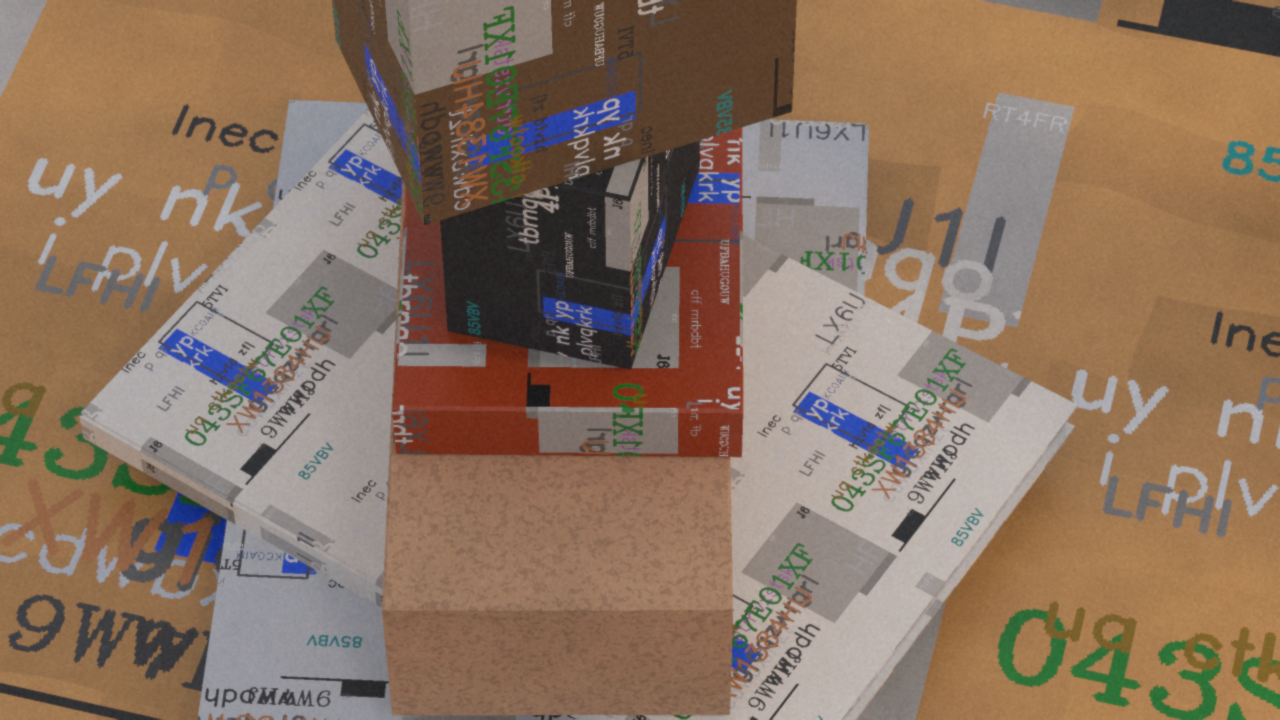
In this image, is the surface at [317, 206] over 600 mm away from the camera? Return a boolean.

true

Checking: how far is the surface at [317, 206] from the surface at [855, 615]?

Looks like 203 mm.

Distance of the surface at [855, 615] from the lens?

1021 mm from the camera.

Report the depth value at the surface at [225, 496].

Somewhere near 1046 mm.

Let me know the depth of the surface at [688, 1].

Roughly 899 mm from the viewpoint.

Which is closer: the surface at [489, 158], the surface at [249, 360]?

Going with the surface at [489, 158].

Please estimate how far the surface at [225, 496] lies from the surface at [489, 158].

Straight line: 174 mm.

